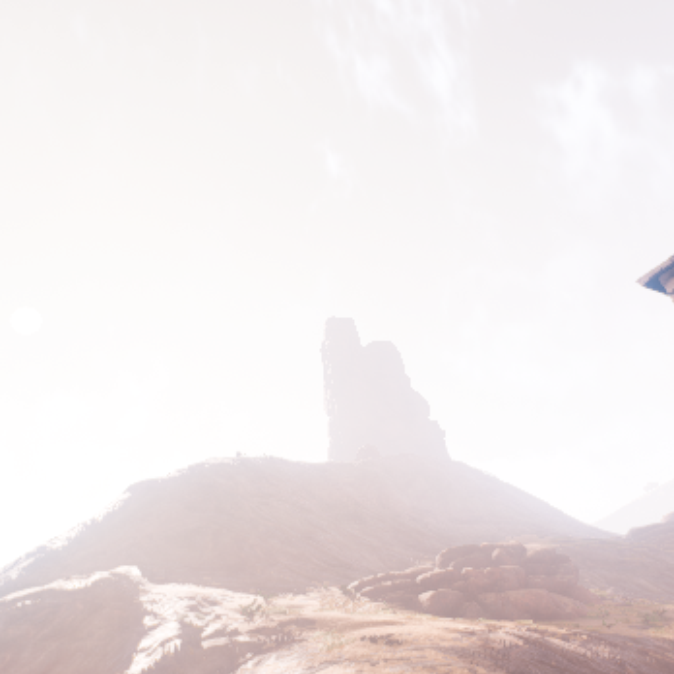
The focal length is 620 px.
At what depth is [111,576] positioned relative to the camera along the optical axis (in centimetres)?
3011

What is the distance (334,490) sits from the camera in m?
61.7

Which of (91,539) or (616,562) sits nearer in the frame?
(91,539)

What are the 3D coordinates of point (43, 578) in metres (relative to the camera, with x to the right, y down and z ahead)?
(-18.35, 15.23, 39.38)

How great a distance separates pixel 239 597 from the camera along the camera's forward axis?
31.3 m

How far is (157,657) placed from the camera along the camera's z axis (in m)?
22.7

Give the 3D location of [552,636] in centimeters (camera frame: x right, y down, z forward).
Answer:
(830, 1152, 2343)

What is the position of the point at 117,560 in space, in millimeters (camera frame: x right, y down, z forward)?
(-13579, 13979, 38812)

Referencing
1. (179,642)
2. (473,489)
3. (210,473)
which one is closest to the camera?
(179,642)

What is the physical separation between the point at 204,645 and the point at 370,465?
49.6 meters

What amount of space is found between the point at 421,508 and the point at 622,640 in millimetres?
44493

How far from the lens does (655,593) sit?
44350 millimetres

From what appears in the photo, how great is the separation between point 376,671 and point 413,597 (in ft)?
45.3

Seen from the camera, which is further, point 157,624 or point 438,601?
point 438,601

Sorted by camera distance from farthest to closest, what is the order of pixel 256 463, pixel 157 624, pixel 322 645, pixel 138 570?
pixel 256 463 → pixel 138 570 → pixel 157 624 → pixel 322 645

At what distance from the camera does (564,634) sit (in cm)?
2382

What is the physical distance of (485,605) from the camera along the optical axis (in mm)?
29680

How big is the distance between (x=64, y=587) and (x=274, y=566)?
39.3ft

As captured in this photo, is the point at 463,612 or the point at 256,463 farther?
the point at 256,463

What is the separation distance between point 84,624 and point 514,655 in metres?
18.0

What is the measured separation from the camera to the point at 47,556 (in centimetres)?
4198

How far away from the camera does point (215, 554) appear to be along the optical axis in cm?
3835

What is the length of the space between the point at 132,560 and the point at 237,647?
687 inches
